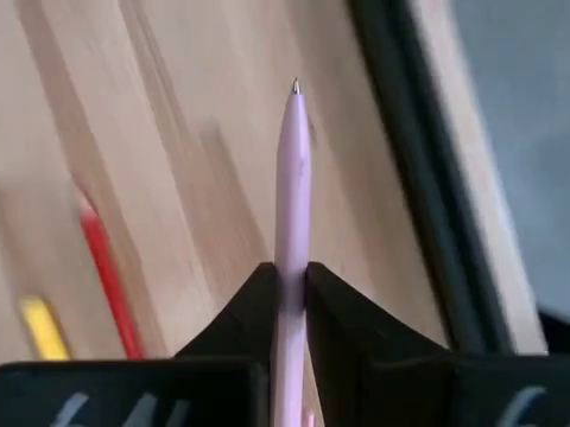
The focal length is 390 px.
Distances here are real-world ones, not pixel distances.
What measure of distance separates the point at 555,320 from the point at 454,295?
0.057 meters

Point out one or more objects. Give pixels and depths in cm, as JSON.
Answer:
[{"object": "pink pen", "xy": [291, 214], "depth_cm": 10.5}]

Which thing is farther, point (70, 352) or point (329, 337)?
point (70, 352)

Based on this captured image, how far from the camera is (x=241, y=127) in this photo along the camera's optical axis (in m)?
0.179

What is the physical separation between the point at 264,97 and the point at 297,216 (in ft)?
0.305

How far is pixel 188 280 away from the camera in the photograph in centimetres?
17.7

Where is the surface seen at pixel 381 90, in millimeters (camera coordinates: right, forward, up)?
(45, 184, 58)

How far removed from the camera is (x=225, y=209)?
7.02 inches

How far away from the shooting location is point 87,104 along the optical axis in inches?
6.78

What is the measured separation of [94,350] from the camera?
0.570 ft

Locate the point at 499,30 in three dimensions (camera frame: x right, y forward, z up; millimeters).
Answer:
(99, 185, 86)

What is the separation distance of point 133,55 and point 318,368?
0.526 ft

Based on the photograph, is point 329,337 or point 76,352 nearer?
point 329,337

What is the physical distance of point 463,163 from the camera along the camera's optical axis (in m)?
0.187

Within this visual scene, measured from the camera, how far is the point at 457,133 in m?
0.187

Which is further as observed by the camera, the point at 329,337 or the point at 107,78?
the point at 107,78

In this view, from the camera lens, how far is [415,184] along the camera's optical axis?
18.2 cm

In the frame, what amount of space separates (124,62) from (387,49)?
0.405 ft
